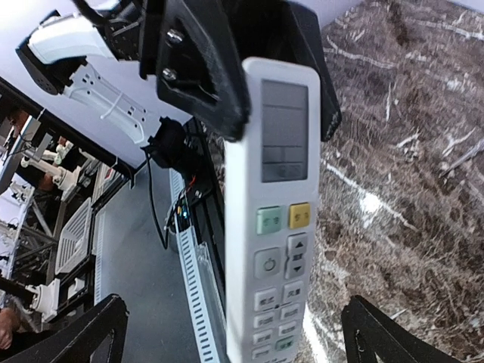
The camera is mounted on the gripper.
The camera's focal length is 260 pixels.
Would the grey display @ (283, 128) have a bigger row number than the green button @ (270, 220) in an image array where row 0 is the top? no
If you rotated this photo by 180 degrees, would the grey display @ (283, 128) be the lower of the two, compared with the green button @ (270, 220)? yes
